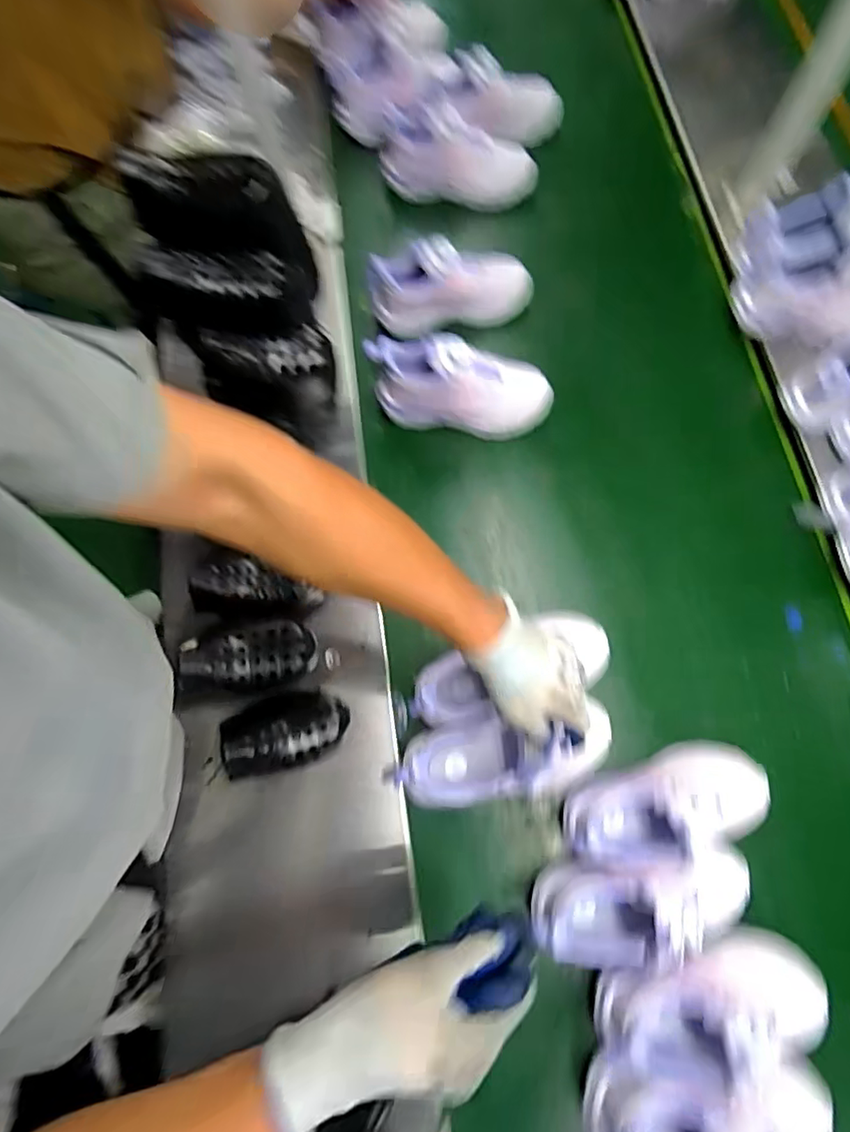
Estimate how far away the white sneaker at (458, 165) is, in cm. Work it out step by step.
Edge pixels: (379, 162), (536, 162)
Physical size parallel to the image plane ≈ 23.8 cm
Size in the image = 536 - 379 = 157 px
Focal length ≈ 550 px
Distance from the camera = focal length * physical size / size in the image = 550 * 23.8 / 157 = 83.4 cm
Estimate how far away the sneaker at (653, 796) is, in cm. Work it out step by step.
Edge pixels: (563, 838), (768, 777)
Physical size parallel to the image plane ≈ 21.1 cm
Size in the image = sqrt((768 - 563)^2 + (838 - 777)^2) = 214 px
Distance from the camera = focal length * physical size / size in the image = 550 * 21.1 / 214 = 54.2 cm
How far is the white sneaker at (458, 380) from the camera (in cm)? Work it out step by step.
Edge pixels: (375, 376), (554, 401)
Physical size parallel to the image plane ≈ 22.6 cm
Size in the image = sqrt((554 - 375)^2 + (401 - 376)^2) = 181 px
Distance from the camera = focal length * physical size / size in the image = 550 * 22.6 / 181 = 68.7 cm
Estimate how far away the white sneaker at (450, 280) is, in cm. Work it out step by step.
Edge pixels: (368, 293), (529, 273)
Physical size parallel to the image plane ≈ 22.1 cm
Size in the image = sqrt((529 - 368)^2 + (293 - 273)^2) = 162 px
Distance from the camera = focal length * physical size / size in the image = 550 * 22.1 / 162 = 75.0 cm
